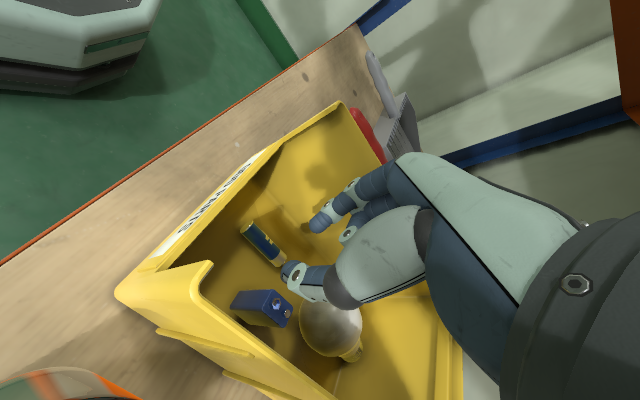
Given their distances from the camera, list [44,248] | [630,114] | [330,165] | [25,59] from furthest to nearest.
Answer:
[630,114]
[25,59]
[330,165]
[44,248]

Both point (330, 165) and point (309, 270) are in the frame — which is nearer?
point (309, 270)

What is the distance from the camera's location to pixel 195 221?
0.145 meters

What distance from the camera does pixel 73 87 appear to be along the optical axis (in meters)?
0.538

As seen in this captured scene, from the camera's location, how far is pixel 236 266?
0.709 ft

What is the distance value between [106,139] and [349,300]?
2.504 feet

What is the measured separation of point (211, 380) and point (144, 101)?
76.9 cm

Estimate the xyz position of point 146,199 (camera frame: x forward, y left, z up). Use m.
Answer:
(0.182, 0.125, 0.000)

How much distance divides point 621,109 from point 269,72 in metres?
1.099

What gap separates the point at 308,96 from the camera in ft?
1.202

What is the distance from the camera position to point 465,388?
350 mm

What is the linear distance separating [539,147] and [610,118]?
119 millimetres

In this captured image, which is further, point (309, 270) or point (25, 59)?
point (25, 59)

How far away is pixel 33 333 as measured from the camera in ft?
0.426

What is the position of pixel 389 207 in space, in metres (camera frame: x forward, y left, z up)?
(0.137, -0.038, -0.004)

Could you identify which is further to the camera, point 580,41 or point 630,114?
point 580,41

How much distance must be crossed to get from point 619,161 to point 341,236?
2.057ft

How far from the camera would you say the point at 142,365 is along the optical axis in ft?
0.519

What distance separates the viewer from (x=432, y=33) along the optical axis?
910 millimetres

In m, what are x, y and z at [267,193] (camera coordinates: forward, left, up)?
(0.260, 0.054, 0.007)

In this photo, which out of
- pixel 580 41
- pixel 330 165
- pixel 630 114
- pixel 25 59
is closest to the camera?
pixel 330 165

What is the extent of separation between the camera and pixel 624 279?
1.33 inches

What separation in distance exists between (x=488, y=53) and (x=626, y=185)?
68.2cm
